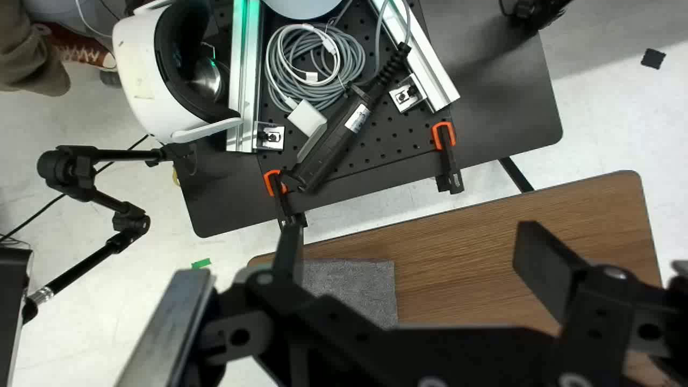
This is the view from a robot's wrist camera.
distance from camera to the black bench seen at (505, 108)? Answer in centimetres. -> ~59.6 cm
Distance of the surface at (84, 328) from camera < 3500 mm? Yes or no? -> yes
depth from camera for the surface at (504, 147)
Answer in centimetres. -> ~60.2 cm
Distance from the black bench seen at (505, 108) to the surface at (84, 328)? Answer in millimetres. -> ~1638 mm
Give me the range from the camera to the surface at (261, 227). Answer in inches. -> ~54.4 in
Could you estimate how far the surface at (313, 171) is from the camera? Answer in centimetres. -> ~58.5 cm
